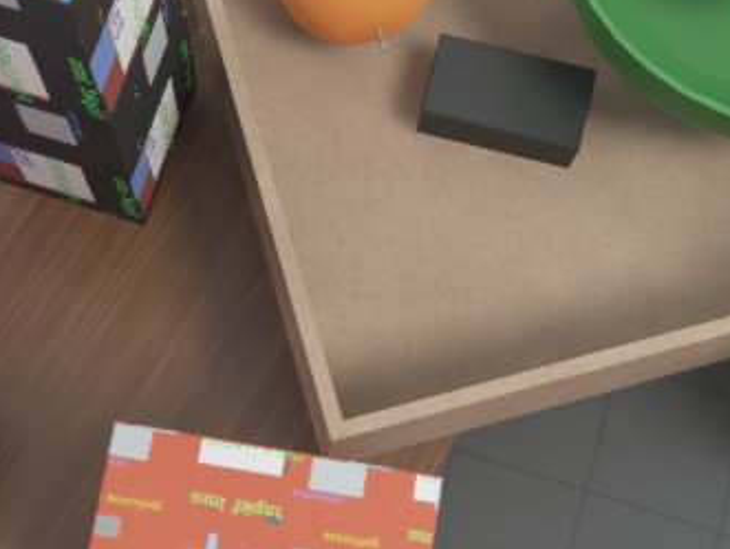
Which is the far one, point (9, 166) or point (142, 433)?
(a) point (142, 433)
(b) point (9, 166)
Answer: b
Estimate depth: point (358, 397).
(a) 139 cm
(b) 51 cm
(c) 229 cm
(d) 84 cm
Answer: b
Report the depth value at point (545, 142).
(a) 103 cm
(b) 53 cm
Answer: b
Give the depth of point (369, 29) relative to the camera.
(a) 52 cm
(b) 10 cm
(c) 17 cm
(d) 30 cm
Answer: a
distance camera point (287, 95)
(a) 82 cm
(b) 55 cm
(c) 37 cm
(d) 123 cm
Answer: b
Would point (715, 51) be more than 100 cm from the camera in this shot?
(a) No
(b) Yes
Answer: a
Estimate how far point (545, 142) lies from point (142, 433) in the physical scene.
(a) 26 cm
(b) 15 cm
Answer: a
